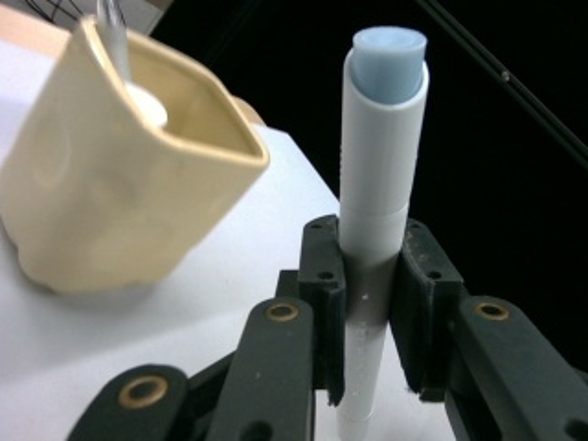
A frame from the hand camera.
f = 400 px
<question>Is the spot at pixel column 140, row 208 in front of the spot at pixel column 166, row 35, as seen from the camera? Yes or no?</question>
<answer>Yes</answer>
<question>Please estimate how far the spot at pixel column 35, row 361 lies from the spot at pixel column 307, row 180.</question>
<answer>About 412 millimetres, straight-line.</answer>
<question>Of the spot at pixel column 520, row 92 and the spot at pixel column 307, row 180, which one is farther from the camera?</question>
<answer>The spot at pixel column 520, row 92.</answer>
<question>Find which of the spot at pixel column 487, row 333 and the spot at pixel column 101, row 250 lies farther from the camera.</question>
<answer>Probably the spot at pixel column 101, row 250.</answer>
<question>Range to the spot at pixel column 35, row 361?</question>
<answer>Somewhere near 185 millimetres.</answer>
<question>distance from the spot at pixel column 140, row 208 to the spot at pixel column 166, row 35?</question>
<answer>Roughly 1640 millimetres in a straight line.</answer>
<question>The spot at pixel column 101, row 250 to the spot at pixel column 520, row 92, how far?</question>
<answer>I'd say 1102 millimetres.</answer>
